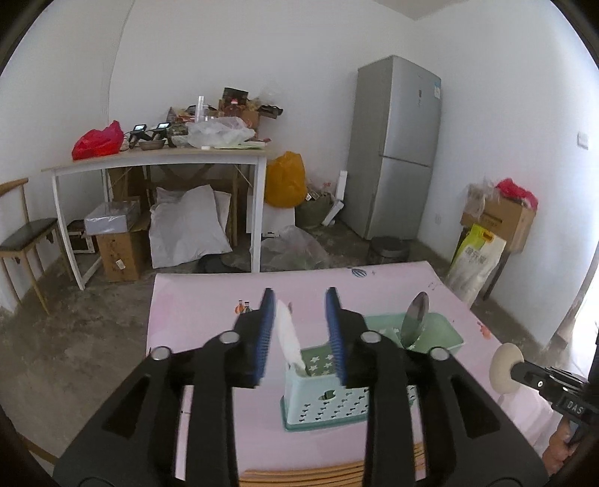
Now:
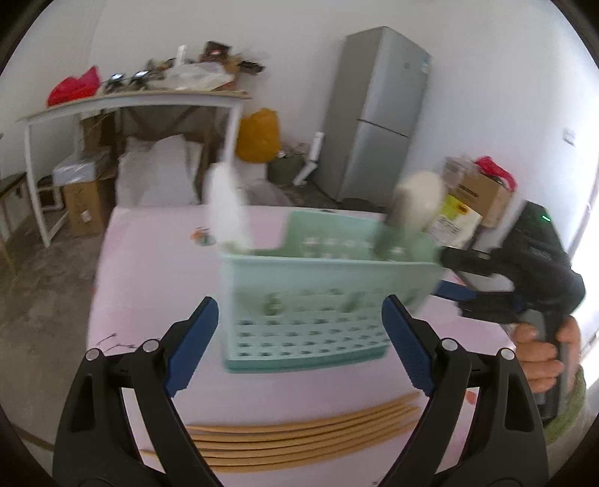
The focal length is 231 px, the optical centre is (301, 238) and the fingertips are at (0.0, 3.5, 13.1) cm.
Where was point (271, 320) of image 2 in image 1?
[325, 402]
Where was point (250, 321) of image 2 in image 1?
[309, 404]
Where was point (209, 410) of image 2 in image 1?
[271, 458]
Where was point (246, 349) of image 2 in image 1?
[304, 417]
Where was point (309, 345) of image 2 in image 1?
[352, 410]
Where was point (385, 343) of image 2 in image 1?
[413, 398]
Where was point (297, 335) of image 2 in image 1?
[343, 406]
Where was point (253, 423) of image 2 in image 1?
[305, 466]
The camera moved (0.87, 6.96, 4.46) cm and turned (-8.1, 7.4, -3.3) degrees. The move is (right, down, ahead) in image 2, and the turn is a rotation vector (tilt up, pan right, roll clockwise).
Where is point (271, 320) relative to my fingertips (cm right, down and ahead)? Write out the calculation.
In image 1: (325, 402)
Lens distortion: too large to triangulate
Depth by eye ≈ 14.3 cm
Right of the camera ≈ -1.9 cm
Down from the camera ≈ 5.4 cm
Offset = (right, down, depth) - fingertips = (-1.9, 5.4, 14.3) - (0.0, 3.5, 13.1) = (-1.9, 1.9, 1.2) cm
Between the fingers? no
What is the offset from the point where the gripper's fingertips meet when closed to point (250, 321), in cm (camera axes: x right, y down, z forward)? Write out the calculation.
In image 1: (309, 404)
Lens distortion: too large to triangulate
Depth by eye ≈ 14.1 cm
Right of the camera ≈ -3.3 cm
Down from the camera ≈ 5.5 cm
Offset = (right, down, depth) - fingertips = (-3.3, 5.5, 14.1) - (0.0, 3.5, 13.1) = (-3.3, 2.0, 1.0) cm
Between the fingers? no
